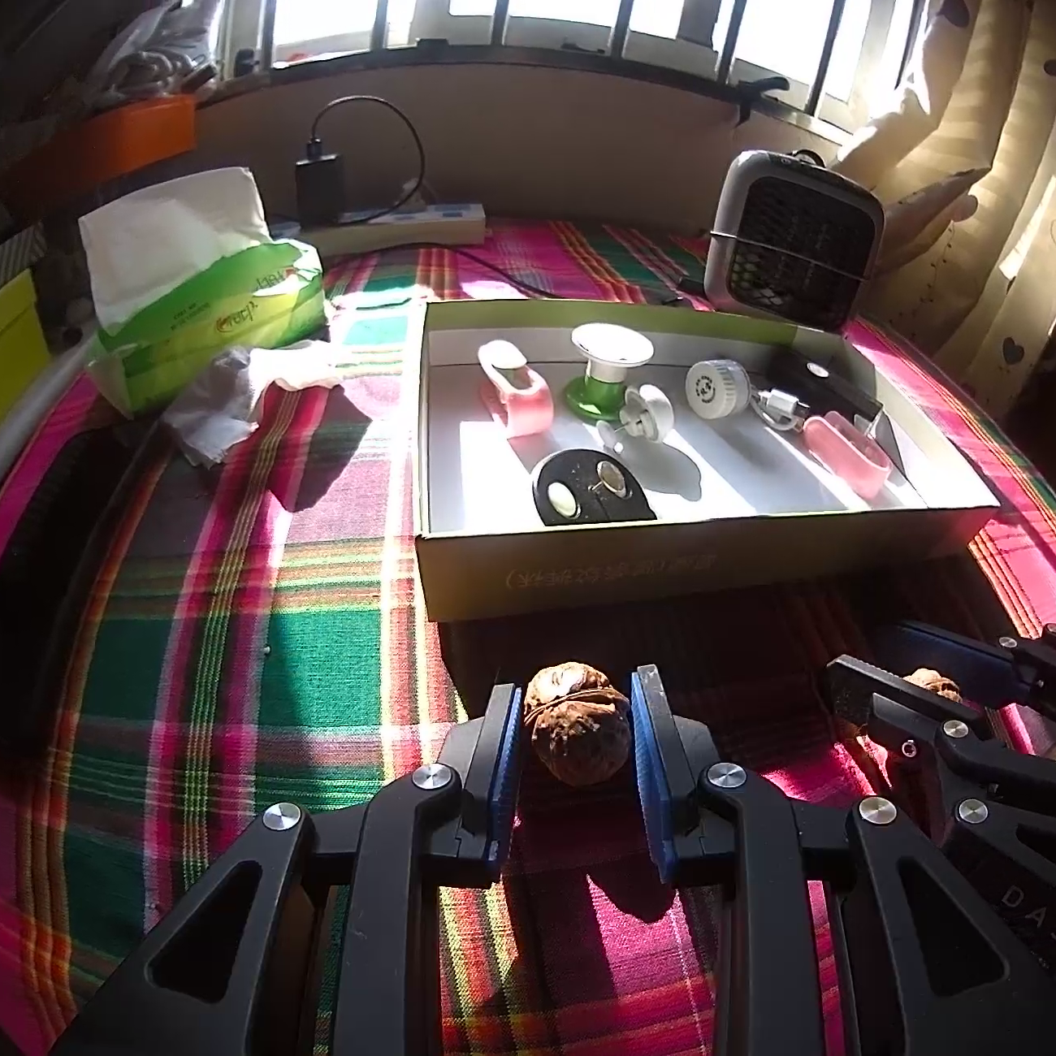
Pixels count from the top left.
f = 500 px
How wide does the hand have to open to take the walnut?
About 2.2 cm.

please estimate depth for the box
About 14.4 cm.

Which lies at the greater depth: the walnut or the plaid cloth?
The plaid cloth.

